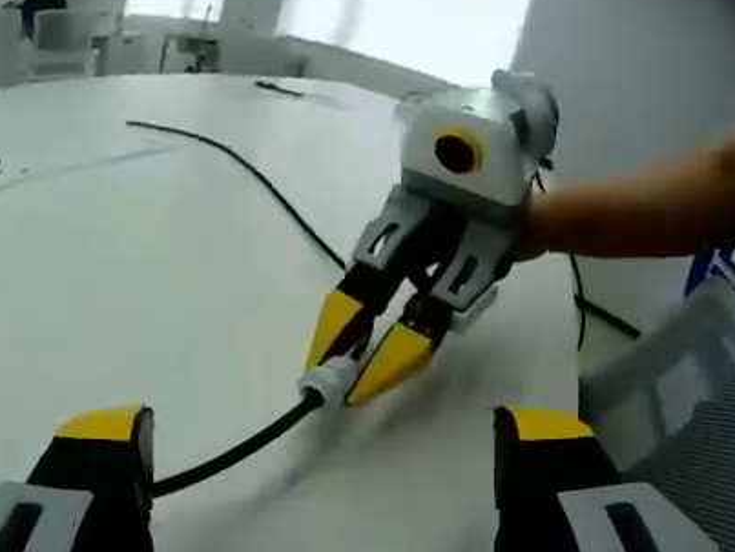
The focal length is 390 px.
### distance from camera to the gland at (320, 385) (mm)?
179

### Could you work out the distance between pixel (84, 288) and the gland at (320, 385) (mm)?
187

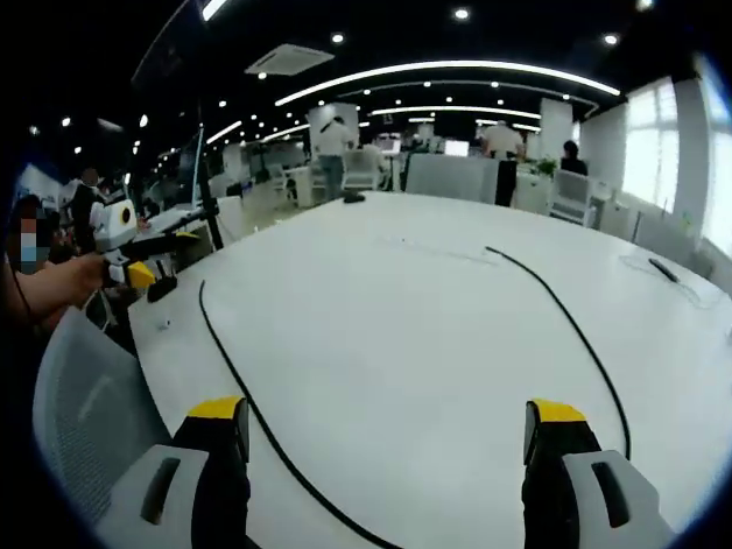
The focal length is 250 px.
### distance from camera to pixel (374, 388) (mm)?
243

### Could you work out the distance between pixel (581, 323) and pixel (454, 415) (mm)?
271

